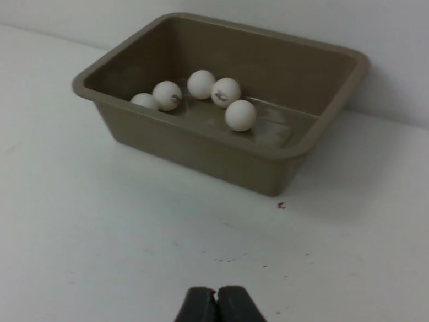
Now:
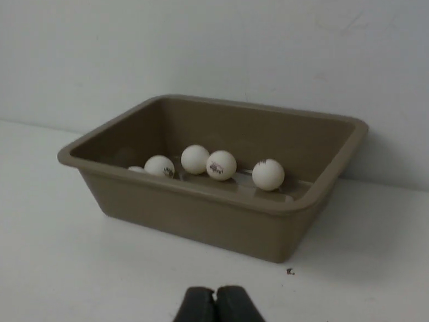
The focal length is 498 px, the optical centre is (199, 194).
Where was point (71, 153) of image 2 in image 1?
[85, 82]
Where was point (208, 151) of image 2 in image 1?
[214, 78]
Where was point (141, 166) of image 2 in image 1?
[149, 92]
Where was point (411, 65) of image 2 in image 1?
[415, 6]
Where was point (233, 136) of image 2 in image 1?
[240, 59]
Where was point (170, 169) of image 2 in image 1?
[178, 96]
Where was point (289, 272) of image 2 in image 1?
[280, 206]
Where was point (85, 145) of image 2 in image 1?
[97, 73]
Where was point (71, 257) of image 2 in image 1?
[88, 182]
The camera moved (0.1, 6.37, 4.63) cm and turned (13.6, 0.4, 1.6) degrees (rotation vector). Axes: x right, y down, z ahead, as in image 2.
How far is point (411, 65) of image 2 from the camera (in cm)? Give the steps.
Match in image 1: (415, 6)
Lens distortion: small
Corrected for the turn = (415, 6) rotated by (-13.6, -0.4, -1.6) degrees = (395, 127)
Parallax in y = 127 - 65 = 62 px
Pixels from centre = 127 - 194 = -67 px
Depth = (focal length * move down - pixels from centre * move ahead) / parallax = (498 * 6.37 - (-67) * 4.63) / 62 = (3172.26 - (-310.21)) / 62 = 3482.47 / 62 = 56.2 cm
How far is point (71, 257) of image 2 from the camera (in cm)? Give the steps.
Match in image 1: (88, 182)
Lens distortion: small
Corrected for the turn = (88, 182) rotated by (-13.6, -0.4, -1.6) degrees = (83, 305)
Parallax in y = 305 - 257 = 48 px
Pixels from centre = 305 - 194 = 111 px
Depth = (focal length * move down - pixels from centre * move ahead) / parallax = (498 * 6.37 - 111 * 4.63) / 48 = (3172.26 - 513.93) / 48 = 2658.33 / 48 = 55.4 cm
